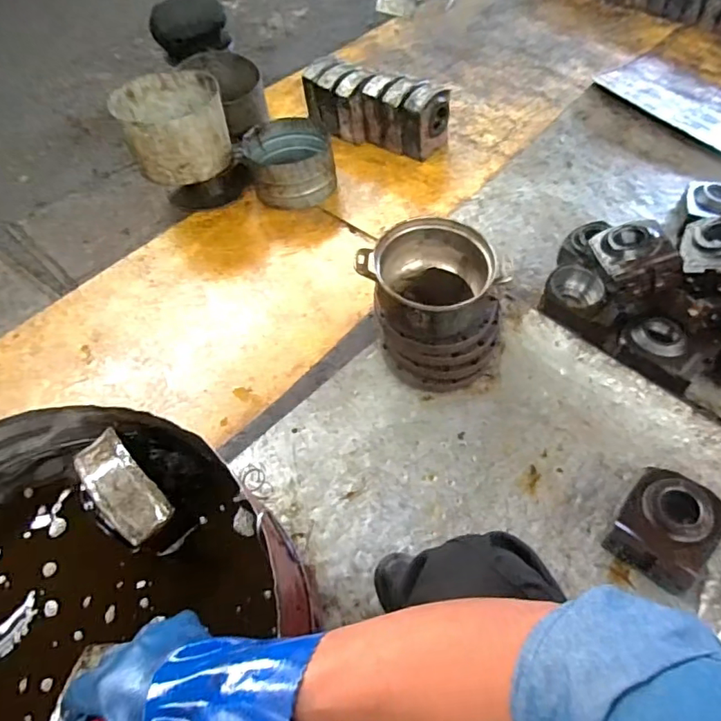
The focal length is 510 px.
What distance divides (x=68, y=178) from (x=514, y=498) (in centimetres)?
176.6

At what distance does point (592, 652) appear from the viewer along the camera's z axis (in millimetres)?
274

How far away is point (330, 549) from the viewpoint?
95.6 cm

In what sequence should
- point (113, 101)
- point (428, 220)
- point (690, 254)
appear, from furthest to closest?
point (113, 101), point (690, 254), point (428, 220)

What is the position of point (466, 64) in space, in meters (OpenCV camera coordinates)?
(0.451, -1.246, 2.178)

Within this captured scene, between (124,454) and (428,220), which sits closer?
(124,454)

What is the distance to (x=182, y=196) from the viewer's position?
171.0cm

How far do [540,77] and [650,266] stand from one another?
1353 millimetres

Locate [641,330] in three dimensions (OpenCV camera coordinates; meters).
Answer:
(0.664, -0.071, 1.164)

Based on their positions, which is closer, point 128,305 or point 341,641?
point 341,641

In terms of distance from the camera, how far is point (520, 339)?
1209 millimetres

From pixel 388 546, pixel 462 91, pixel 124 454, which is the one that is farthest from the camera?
pixel 462 91

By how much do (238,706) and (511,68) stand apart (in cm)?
244.5

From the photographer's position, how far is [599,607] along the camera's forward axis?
0.298m

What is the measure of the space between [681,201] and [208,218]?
1489mm

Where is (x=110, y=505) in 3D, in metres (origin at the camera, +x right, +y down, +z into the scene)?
(-0.302, 0.178, 0.639)

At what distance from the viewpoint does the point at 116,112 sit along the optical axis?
5.127ft

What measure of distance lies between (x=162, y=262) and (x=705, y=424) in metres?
1.473

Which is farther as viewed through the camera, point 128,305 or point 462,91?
point 462,91

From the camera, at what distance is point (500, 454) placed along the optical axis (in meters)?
1.075

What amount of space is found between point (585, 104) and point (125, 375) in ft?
5.840

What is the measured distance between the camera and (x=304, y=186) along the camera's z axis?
5.173ft

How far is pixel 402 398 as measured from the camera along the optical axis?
115.1 centimetres
